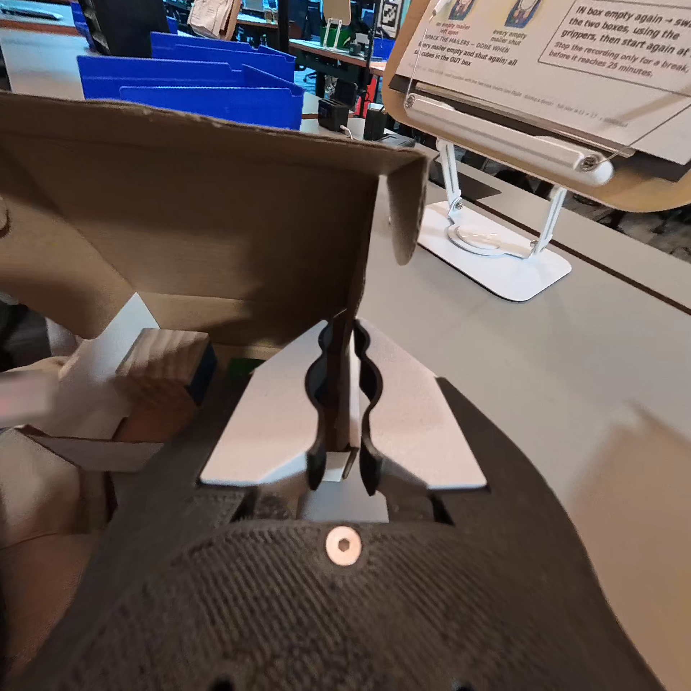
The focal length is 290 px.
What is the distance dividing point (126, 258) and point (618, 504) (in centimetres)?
34.2

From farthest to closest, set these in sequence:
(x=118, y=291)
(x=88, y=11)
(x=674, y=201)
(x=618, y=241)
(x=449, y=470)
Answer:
(x=88, y=11) > (x=618, y=241) > (x=674, y=201) > (x=118, y=291) > (x=449, y=470)

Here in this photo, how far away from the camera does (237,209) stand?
131mm

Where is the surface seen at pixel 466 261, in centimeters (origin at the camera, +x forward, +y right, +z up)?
(37.1, 15.5, 10.7)

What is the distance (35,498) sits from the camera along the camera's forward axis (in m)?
0.22

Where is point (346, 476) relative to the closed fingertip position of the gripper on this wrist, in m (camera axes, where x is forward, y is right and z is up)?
(0.020, 0.000, -0.092)

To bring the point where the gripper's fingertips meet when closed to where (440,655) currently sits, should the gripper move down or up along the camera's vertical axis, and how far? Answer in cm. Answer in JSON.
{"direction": "down", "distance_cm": 5.6}

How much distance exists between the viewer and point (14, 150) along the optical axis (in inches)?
4.37

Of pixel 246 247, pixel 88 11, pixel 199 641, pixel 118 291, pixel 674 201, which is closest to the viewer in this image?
pixel 199 641

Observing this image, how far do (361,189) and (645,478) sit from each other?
0.28 m

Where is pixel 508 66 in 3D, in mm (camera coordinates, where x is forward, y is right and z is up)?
(254, 143, 244)

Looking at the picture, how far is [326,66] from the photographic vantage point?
2.35 m

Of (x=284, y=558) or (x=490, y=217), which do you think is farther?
(x=490, y=217)

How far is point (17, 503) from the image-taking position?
0.706ft

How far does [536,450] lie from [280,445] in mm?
216

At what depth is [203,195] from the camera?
125mm

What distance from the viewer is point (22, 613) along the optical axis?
0.17 meters

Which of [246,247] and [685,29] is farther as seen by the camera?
[685,29]

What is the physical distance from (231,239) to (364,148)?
0.09m

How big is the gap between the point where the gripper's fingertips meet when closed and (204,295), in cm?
9.9

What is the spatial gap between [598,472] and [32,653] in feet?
1.22

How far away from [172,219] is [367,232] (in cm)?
9.2

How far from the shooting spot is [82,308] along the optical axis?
156mm

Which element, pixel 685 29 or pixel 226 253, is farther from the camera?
pixel 685 29

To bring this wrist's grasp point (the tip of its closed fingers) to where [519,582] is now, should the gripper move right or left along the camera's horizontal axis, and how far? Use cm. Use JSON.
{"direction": "right", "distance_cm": 2.7}

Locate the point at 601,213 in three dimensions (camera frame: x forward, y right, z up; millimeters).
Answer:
(2628, 2318, 1199)

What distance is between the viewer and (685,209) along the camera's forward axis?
252.1 cm
